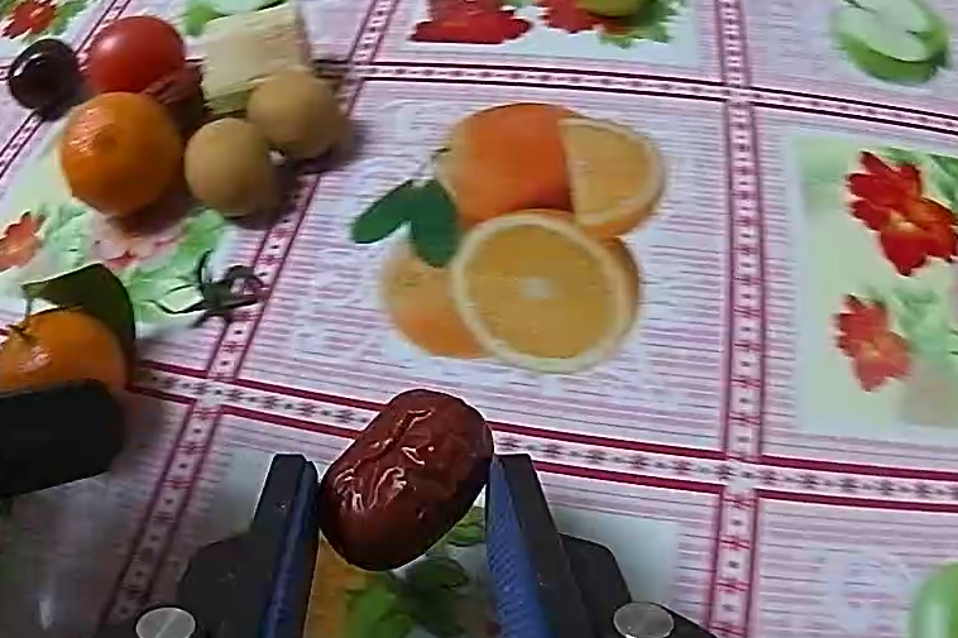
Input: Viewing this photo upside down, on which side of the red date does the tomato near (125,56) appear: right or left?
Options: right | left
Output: right
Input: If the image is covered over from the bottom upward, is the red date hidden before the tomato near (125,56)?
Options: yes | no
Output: yes
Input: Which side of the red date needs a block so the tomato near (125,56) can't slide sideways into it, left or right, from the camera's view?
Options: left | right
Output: left
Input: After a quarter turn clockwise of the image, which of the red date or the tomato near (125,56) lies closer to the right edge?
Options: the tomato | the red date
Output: the tomato
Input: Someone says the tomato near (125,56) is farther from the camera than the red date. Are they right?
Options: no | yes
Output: yes
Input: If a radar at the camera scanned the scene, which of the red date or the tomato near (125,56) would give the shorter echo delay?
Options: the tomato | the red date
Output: the red date
